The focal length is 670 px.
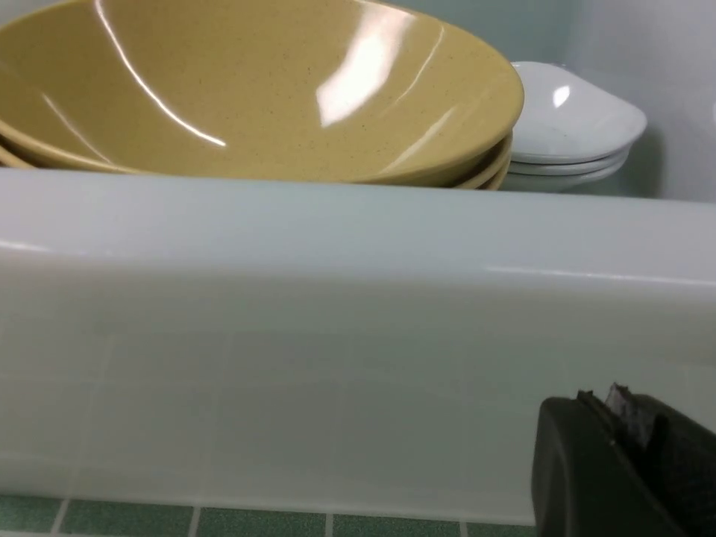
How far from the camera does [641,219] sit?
14.9cm

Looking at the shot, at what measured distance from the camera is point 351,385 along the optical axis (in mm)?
168

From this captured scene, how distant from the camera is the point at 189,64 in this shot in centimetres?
35.2

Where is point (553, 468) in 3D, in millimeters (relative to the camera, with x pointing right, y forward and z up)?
(31, 107, -32)

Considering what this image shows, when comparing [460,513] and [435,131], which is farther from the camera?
[435,131]

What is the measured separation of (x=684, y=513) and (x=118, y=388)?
0.138m

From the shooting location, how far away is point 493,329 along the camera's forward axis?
0.479ft

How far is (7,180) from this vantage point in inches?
6.01

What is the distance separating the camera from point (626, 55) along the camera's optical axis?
0.489 metres

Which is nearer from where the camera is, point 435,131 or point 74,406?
point 74,406

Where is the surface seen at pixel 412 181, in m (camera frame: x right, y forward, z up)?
(0.018, 0.219, 0.028)

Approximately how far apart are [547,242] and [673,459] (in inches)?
2.24

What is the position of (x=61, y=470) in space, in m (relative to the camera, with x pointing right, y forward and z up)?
(-0.098, 0.221, -0.067)

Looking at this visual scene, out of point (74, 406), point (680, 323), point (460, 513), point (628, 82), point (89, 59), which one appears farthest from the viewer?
point (628, 82)

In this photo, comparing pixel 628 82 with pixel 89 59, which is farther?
pixel 628 82

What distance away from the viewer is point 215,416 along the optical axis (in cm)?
18.5

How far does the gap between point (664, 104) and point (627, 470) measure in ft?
1.285

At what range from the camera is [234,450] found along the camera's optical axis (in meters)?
0.202

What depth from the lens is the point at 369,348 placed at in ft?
0.509

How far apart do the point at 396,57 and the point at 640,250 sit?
0.246 metres

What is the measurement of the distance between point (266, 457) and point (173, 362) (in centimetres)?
5.6

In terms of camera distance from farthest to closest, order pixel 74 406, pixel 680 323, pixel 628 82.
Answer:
pixel 628 82 > pixel 74 406 > pixel 680 323

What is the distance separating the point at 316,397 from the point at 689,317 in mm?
89
